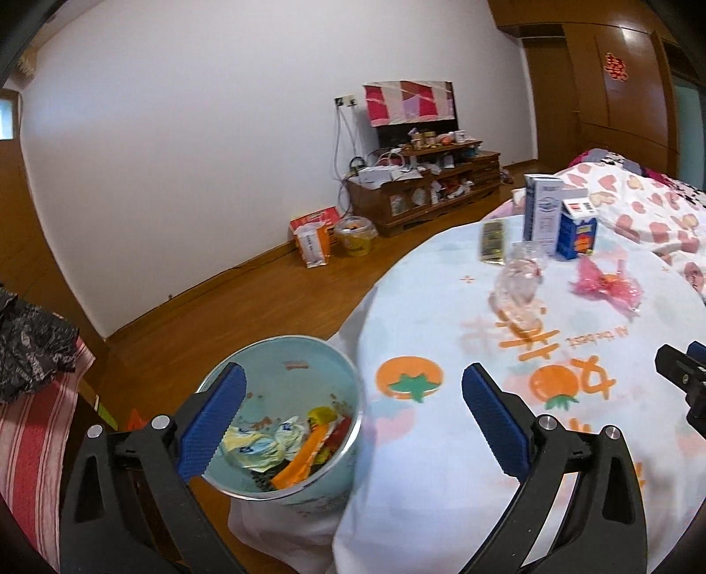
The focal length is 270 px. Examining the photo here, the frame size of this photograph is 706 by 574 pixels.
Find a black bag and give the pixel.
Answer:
(31, 349)

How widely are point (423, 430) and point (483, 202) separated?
2.457 m

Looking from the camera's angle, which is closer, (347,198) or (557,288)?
(557,288)

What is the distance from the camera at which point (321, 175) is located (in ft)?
6.332

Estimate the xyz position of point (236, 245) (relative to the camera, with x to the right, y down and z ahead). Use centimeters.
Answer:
(-85.6, -33.4, 186.2)

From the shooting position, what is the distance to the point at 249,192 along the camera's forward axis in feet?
5.703

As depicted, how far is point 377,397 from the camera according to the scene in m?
0.236

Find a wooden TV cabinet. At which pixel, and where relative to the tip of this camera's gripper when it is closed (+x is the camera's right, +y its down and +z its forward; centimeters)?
[424, 186], offset (52.6, -80.7, 173.6)

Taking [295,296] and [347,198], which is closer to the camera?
[295,296]

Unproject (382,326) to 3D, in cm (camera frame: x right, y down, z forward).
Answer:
(3.4, 4.1, 31.6)

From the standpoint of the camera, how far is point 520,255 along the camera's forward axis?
343mm

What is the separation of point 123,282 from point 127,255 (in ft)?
0.707

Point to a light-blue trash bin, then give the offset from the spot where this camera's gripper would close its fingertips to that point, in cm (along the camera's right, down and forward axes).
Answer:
(283,349), offset (-9.6, 4.6, 23.0)

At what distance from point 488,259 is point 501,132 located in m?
3.330

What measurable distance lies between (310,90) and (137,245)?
1672 mm

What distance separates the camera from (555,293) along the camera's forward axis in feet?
0.963

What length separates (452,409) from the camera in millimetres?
209

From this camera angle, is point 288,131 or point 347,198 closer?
point 288,131

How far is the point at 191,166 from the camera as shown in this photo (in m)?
1.453

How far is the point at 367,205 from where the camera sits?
1928mm
